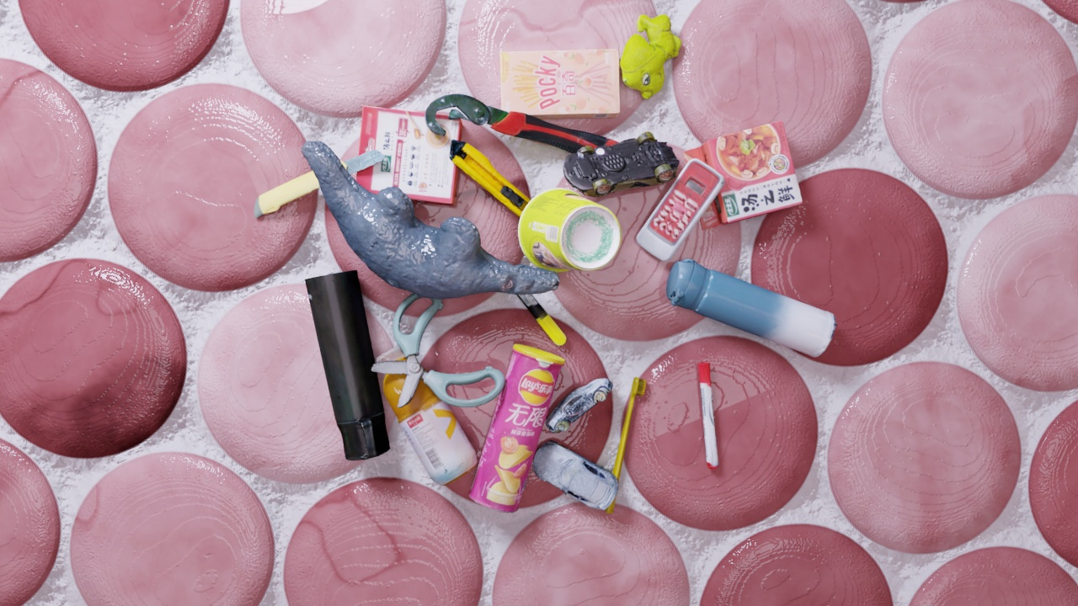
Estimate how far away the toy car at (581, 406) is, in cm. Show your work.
Opposite edges: (546, 429), (609, 379)
Actual size parallel to the image plane ≈ 10.8 cm
Size in the image = √((609 - 546)² + (429 - 379)²) = 80 px
Focal length ≈ 770 px
Distance = focal length · actual size / size in the image = 770 · 10.8 / 80 = 104.0 cm
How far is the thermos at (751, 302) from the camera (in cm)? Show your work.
Opposite edges: (668, 276), (832, 339)
Actual size parallel to the image plane ≈ 23.2 cm
Size in the image = √((832 - 668)² + (339 - 276)²) = 176 px
Distance = focal length · actual size / size in the image = 770 · 23.2 / 176 = 101.5 cm
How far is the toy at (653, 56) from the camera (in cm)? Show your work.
Opposite edges: (666, 15), (631, 88)
Actual size parallel to the image plane ≈ 10.7 cm
Size in the image = √((666 - 631)² + (88 - 15)²) = 81 px
Distance = focal length · actual size / size in the image = 770 · 10.7 / 81 = 101.7 cm
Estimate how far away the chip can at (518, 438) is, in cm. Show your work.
Opposite edges: (540, 349), (489, 508)
Actual size parallel to the image plane ≈ 22.0 cm
Size in the image = √((540 - 489)² + (508 - 349)²) = 167 px
Distance = focal length · actual size / size in the image = 770 · 22.0 / 167 = 101.4 cm
